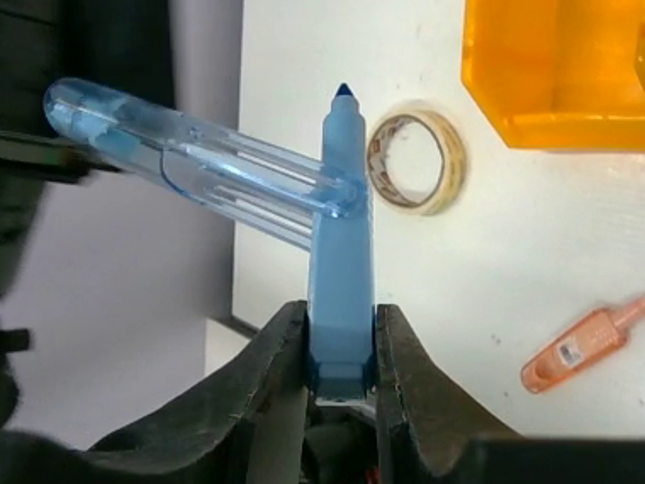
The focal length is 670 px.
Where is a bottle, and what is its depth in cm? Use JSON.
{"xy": [600, 333], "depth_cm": 41.0}
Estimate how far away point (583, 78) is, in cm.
41.9
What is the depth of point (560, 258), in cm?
44.1
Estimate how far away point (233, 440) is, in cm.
7.4
